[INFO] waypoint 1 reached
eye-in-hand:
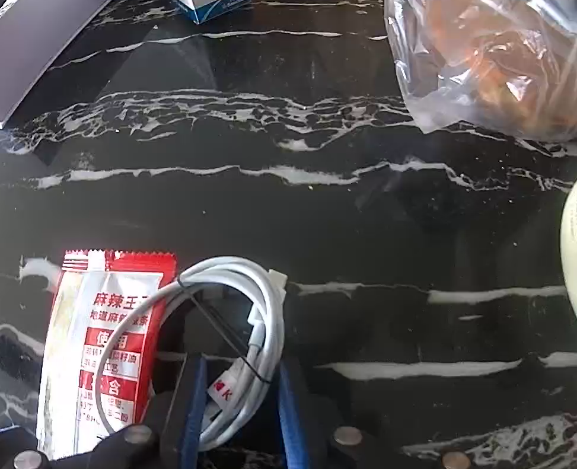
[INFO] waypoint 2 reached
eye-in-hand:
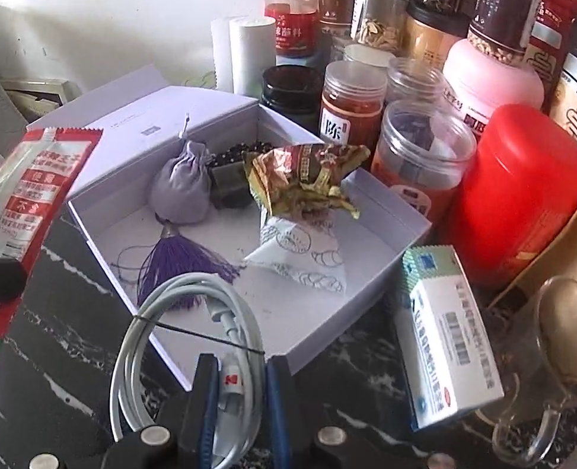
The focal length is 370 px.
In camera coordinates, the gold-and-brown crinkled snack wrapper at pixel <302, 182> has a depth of 26.2 centimetres.
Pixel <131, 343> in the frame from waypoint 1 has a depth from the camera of 11.8 centimetres.
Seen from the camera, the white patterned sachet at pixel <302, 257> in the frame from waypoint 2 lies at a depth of 28.2 centimetres.
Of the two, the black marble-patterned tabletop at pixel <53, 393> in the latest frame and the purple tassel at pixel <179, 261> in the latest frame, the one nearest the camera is the black marble-patterned tabletop.
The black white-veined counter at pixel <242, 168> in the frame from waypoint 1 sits 15.8 centimetres from the camera.
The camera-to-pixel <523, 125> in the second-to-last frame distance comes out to 14.7 centimetres.
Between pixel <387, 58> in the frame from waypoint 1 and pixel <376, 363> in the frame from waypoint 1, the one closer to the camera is pixel <376, 363> in the frame from waypoint 1.
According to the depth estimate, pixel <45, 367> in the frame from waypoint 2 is 23.8 centimetres from the camera.
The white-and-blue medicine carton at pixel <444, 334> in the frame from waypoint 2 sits 21.1 centimetres from the camera.
